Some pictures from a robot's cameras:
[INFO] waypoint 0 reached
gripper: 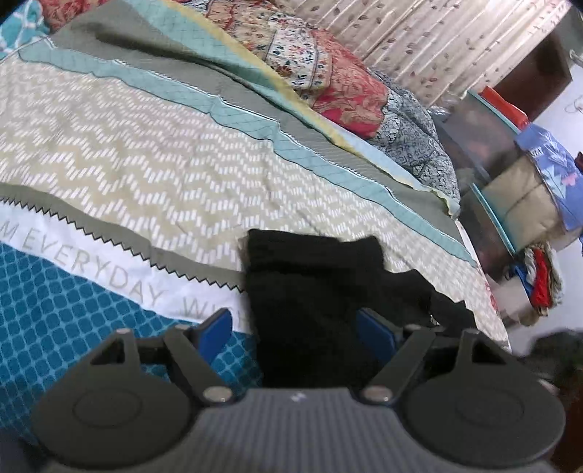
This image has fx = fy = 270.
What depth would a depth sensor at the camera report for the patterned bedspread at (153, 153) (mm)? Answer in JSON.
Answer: {"value_mm": 267}
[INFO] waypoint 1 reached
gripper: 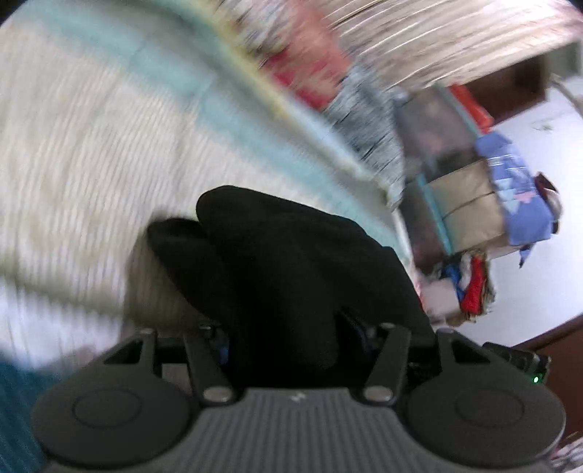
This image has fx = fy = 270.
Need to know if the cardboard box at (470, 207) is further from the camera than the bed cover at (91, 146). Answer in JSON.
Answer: {"value": true}
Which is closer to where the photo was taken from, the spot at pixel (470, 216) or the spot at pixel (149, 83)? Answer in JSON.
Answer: {"value": "spot at pixel (149, 83)"}
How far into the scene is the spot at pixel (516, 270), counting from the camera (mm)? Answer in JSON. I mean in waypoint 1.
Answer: {"value_mm": 1459}
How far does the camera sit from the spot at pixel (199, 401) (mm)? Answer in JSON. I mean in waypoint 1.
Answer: {"value_mm": 56}
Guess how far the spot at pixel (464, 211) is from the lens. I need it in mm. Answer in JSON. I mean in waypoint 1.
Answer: {"value_mm": 916}
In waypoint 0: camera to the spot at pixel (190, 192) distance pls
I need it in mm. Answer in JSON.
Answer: {"value_mm": 279}
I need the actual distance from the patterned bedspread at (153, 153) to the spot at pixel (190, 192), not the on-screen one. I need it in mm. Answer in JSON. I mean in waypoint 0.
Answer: {"value_mm": 69}
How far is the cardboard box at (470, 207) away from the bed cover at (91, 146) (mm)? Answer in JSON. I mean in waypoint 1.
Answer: {"value_mm": 1126}
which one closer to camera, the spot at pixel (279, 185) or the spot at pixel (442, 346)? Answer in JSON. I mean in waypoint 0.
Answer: {"value": "spot at pixel (442, 346)"}
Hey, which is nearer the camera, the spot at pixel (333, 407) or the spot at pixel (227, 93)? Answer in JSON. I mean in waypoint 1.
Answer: {"value": "spot at pixel (333, 407)"}
